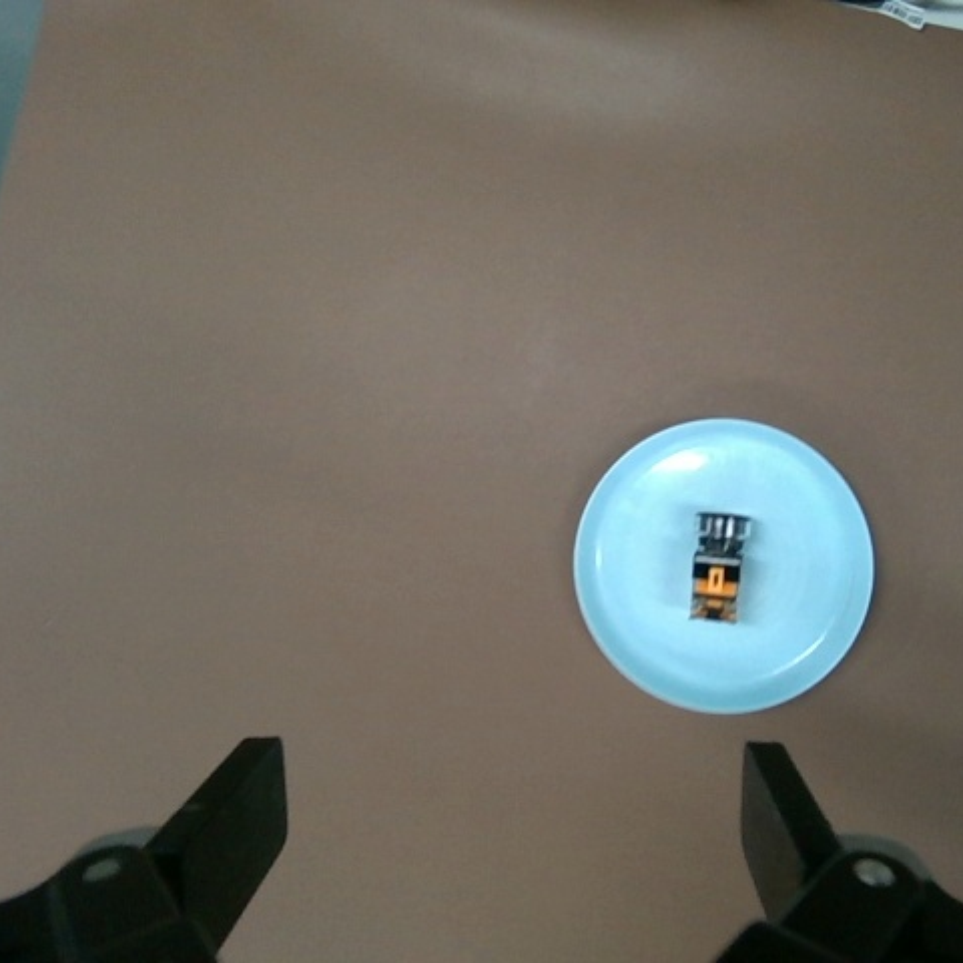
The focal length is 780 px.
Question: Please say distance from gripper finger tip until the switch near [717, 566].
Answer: roughly 0.335 m

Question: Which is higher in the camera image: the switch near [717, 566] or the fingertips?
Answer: the switch near [717, 566]

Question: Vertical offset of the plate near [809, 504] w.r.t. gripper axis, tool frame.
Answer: up 0.025 m

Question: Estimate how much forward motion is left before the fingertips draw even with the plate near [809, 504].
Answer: roughly 0.325 m

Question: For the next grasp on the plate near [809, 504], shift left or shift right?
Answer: right

